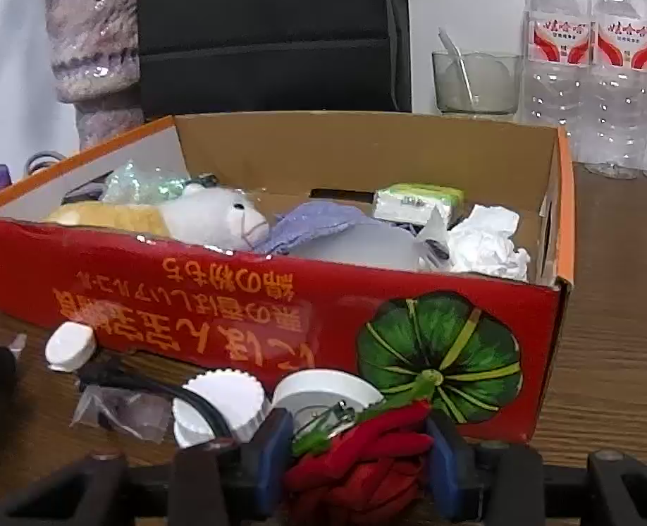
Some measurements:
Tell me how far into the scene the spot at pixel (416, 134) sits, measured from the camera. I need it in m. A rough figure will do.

0.38 metres

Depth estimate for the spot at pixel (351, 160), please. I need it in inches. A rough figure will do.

16 inches

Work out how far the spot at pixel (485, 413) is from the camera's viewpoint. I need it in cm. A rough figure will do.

18 centimetres

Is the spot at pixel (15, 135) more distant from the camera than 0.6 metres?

yes

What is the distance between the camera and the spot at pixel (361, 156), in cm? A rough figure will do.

40 centimetres

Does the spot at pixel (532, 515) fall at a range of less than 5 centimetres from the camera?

no

